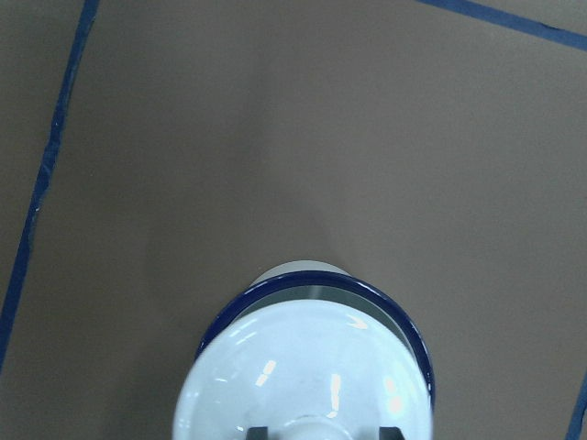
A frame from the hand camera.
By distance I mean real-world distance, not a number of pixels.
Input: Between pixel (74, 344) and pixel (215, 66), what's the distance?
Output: 0.209 meters
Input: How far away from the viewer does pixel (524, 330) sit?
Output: 0.288 meters
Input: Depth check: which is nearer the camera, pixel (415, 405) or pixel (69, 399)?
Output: pixel (415, 405)
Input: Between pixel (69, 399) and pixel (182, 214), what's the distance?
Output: 0.147 meters
